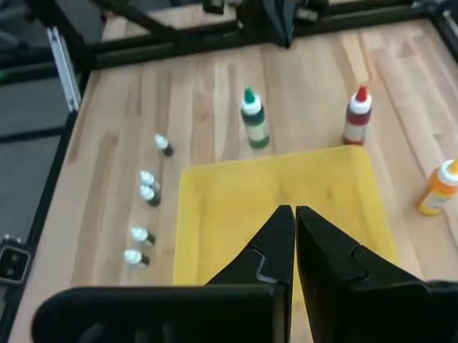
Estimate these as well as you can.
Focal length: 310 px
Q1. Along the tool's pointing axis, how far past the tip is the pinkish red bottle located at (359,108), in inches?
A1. 13.0

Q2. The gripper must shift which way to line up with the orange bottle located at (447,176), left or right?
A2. right

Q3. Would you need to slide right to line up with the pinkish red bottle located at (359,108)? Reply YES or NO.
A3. YES

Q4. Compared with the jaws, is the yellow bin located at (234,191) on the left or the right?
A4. left

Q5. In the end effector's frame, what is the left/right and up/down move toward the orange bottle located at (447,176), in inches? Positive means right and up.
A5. (7.7, -3.0)

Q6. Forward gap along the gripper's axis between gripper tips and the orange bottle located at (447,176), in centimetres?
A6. 23.2

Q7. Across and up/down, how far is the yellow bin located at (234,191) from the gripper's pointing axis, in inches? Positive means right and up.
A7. (-2.5, -5.6)

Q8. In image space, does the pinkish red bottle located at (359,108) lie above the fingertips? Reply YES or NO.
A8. YES

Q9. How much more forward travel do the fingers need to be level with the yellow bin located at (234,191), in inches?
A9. 13.4

